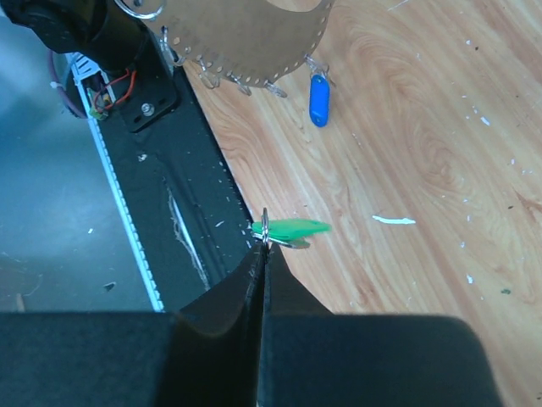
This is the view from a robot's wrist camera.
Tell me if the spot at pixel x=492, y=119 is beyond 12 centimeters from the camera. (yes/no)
yes

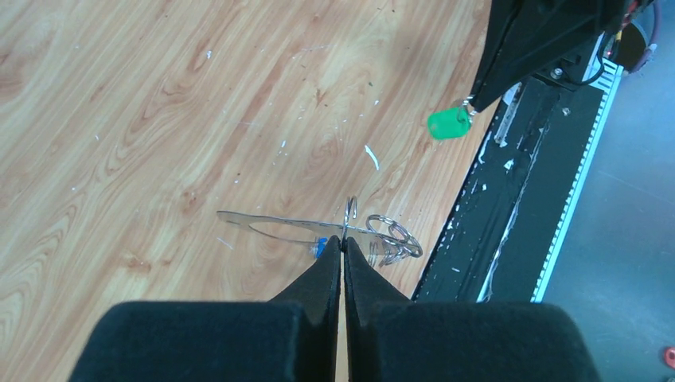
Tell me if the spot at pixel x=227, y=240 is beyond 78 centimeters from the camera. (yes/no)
no

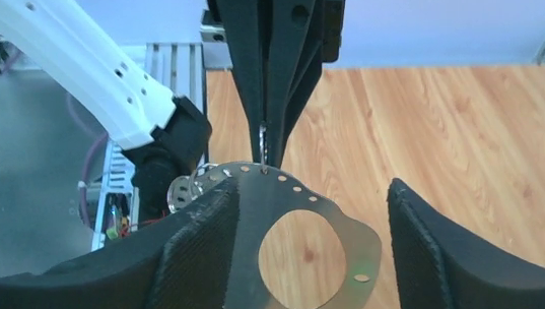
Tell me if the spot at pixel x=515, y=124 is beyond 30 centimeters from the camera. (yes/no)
yes

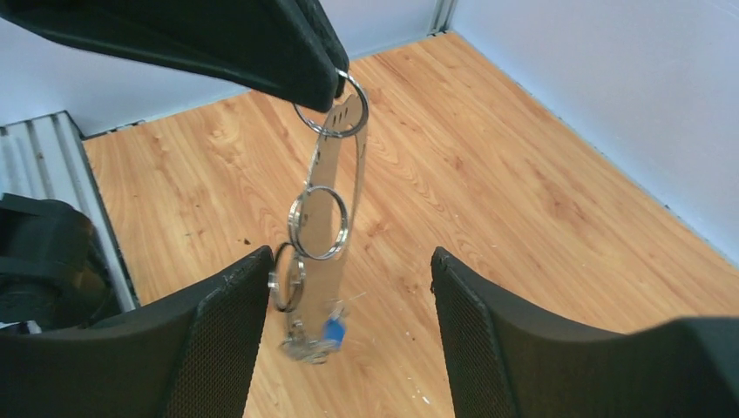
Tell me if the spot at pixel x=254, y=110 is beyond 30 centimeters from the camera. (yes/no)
yes

